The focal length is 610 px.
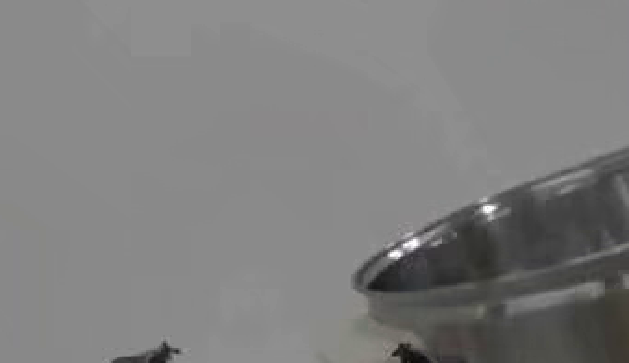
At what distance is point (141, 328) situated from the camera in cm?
63.8

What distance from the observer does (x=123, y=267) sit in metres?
0.637

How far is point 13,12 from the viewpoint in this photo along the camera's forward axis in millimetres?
613

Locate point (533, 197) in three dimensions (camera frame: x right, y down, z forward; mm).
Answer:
(172, 13, 502)

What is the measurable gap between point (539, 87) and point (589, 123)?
85mm

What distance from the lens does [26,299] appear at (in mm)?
610

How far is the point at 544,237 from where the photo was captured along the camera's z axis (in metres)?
0.498

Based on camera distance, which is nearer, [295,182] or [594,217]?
[594,217]

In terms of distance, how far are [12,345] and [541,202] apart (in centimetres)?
52.9

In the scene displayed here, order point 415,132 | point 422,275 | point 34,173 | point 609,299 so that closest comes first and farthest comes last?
point 609,299, point 422,275, point 34,173, point 415,132

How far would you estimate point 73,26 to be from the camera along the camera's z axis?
63.1 cm

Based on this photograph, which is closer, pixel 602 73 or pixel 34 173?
pixel 34 173

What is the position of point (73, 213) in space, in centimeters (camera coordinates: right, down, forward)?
(-25.7, 3.4, 62.3)

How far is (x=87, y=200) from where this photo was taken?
2.060ft

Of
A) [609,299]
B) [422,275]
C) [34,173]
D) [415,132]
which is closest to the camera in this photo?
[609,299]

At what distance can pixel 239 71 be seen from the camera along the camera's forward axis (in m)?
0.683

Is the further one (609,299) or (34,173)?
(34,173)

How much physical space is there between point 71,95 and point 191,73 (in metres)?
0.131

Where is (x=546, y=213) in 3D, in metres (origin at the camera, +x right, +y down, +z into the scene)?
(0.182, 0.026, 0.500)

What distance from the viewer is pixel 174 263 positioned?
0.651 meters

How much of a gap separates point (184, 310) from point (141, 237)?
0.092 metres

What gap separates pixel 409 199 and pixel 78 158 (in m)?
0.377

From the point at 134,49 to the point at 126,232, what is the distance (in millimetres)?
198
